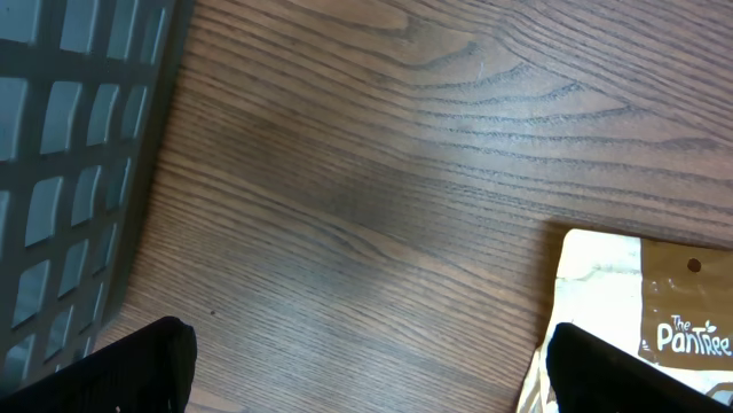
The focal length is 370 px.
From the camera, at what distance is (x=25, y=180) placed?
0.123m

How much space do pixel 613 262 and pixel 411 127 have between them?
5.22 inches

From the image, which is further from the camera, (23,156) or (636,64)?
(636,64)

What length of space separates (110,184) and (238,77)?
0.090 metres

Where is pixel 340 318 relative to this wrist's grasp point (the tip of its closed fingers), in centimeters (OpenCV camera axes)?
(-1.7, 4.0, 15.3)

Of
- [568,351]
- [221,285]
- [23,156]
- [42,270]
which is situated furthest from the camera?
[221,285]

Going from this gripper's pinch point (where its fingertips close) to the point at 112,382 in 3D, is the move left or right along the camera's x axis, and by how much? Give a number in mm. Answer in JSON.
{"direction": "left", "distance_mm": 47}

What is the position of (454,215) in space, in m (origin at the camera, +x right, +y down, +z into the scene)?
(0.052, 0.004, 0.227)

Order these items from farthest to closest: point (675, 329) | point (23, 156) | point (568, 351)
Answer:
point (675, 329), point (23, 156), point (568, 351)

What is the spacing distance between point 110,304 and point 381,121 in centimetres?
20.5

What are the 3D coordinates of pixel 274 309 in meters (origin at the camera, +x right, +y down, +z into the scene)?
(-0.063, 0.068, 0.250)

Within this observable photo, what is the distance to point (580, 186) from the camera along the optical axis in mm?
217

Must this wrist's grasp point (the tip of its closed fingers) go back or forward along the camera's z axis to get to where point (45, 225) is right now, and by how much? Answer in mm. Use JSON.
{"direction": "forward", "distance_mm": 45}

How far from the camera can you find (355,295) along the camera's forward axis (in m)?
0.243

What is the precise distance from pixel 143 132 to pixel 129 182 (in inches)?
1.11

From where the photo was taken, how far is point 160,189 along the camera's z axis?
9.26 inches

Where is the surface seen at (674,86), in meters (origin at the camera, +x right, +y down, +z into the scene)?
(0.168, -0.066, 0.202)

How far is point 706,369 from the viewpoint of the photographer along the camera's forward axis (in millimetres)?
198

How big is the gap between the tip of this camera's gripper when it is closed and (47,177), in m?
0.128

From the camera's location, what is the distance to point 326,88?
0.703 feet

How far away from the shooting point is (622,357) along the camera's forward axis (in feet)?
0.242

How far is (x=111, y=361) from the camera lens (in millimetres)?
69

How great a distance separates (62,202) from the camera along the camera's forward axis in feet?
0.476

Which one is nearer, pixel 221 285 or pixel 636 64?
pixel 636 64

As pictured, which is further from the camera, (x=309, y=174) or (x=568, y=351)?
(x=309, y=174)

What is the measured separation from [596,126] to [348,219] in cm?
15.3

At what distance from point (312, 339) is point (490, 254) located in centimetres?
13.1
